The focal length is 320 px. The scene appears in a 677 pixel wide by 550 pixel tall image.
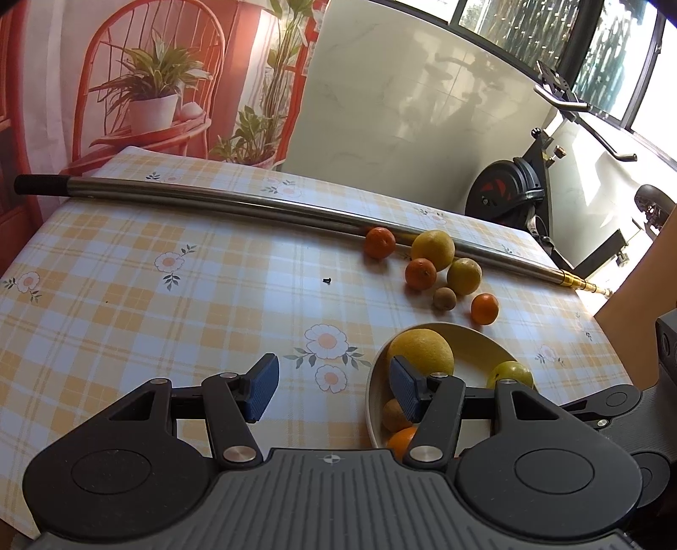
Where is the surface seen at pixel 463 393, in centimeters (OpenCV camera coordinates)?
(4.0, 3.3, 8.8)

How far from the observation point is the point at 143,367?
0.208 m

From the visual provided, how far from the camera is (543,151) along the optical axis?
3.290 feet

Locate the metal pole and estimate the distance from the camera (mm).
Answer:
(237, 203), 366 mm

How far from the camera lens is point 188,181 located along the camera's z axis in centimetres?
41.3

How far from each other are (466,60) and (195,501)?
5.449 feet

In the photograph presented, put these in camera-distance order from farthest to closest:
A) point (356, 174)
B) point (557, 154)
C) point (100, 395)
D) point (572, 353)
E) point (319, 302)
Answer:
point (356, 174) > point (557, 154) > point (572, 353) > point (319, 302) > point (100, 395)

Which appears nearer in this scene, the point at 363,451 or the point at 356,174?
the point at 363,451

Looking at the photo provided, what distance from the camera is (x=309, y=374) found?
251 millimetres

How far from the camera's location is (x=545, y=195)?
1.010 meters

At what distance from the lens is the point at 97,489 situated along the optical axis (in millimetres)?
39

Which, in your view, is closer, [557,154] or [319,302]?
[319,302]

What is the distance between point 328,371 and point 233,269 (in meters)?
0.143

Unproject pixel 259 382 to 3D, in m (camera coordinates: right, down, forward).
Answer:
(-0.026, 0.034, 0.106)

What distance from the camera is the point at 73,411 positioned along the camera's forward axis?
158mm

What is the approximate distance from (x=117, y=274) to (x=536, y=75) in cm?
190.2

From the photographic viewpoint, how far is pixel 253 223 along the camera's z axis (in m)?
0.379

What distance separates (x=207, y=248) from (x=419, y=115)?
4.457 feet
